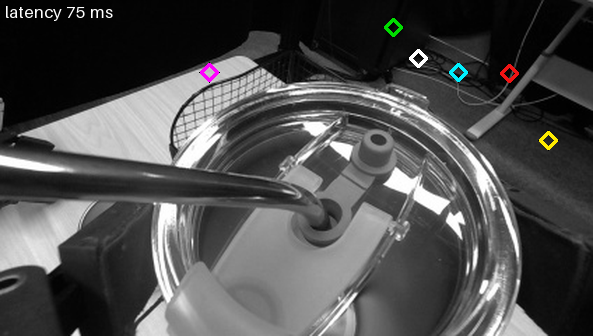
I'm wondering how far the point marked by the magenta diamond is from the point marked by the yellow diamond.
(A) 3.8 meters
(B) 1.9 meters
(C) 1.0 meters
(B)
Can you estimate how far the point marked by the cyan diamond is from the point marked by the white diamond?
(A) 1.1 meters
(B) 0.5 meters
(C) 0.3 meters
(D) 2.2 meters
(C)
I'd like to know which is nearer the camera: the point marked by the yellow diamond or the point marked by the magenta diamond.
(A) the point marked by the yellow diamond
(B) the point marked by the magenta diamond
(B)
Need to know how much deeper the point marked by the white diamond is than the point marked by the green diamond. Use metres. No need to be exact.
0.5 meters
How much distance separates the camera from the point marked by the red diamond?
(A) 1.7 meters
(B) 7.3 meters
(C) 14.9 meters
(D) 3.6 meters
(A)
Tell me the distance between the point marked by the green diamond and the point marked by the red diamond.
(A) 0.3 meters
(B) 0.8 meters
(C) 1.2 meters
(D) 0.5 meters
(B)
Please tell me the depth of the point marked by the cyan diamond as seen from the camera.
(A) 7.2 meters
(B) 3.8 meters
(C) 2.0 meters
(C)
